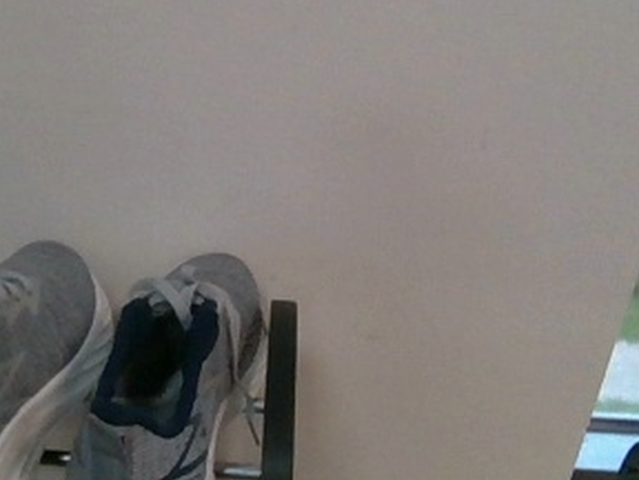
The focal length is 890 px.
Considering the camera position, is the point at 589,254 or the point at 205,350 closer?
the point at 205,350

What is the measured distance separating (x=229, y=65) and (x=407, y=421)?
0.319 m

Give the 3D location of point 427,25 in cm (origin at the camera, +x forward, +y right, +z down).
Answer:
(54.9, 6.2, -12.8)

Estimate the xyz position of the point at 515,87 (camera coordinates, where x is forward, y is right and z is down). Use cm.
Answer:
(57.2, 11.8, -9.3)

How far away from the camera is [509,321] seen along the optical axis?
0.660m

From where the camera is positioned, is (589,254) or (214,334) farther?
(589,254)

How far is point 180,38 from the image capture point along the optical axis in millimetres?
542

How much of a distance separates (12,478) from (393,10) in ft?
1.129

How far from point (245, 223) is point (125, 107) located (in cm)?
11.4

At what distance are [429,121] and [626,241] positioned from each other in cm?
16.5

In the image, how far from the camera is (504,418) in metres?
0.711

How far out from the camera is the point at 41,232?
604 mm

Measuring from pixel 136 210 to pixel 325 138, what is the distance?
137 mm

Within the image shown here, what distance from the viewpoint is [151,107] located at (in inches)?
22.20

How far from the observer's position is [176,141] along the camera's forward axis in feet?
1.890

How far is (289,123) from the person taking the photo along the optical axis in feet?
1.885

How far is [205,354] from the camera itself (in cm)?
46.1

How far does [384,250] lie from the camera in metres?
0.624

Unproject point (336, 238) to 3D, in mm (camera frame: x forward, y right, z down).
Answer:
(617, 10, -1)

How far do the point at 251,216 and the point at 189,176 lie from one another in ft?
0.167
